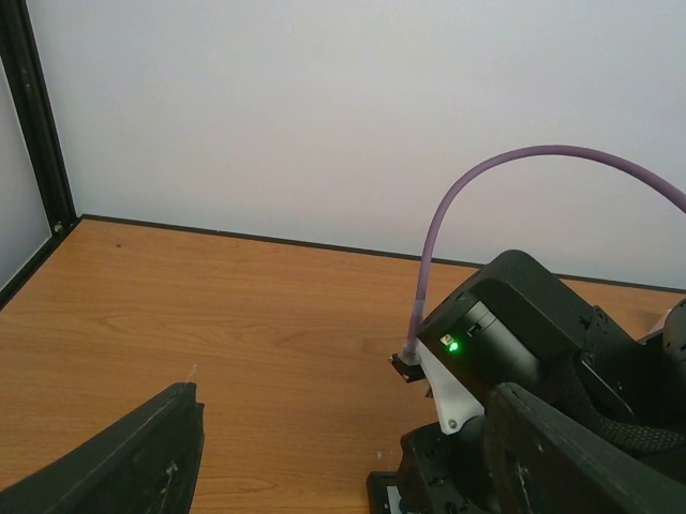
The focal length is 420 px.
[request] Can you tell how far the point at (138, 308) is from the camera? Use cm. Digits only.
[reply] 50.5
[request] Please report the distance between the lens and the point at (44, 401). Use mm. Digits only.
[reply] 392
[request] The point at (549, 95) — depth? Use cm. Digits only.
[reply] 58.3
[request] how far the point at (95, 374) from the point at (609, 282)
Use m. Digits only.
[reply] 0.836
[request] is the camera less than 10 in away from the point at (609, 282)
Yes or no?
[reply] No
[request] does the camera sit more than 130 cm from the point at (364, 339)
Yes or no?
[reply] No
